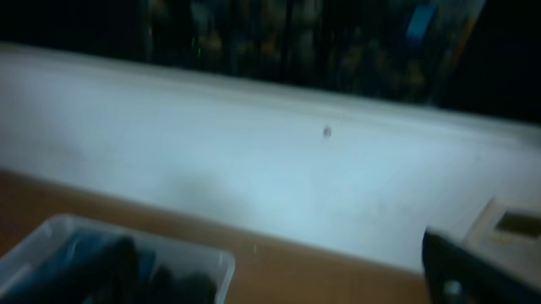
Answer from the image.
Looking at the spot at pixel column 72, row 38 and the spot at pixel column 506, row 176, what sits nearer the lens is the spot at pixel column 506, row 176.
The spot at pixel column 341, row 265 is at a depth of 68.0 cm.
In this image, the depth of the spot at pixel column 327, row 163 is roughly 58.7 cm.
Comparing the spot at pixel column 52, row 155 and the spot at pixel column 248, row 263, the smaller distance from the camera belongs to the spot at pixel column 248, row 263.
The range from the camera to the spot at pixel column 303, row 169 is 60.8 cm.
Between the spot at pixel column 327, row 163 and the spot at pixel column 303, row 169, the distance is 5.6 cm.
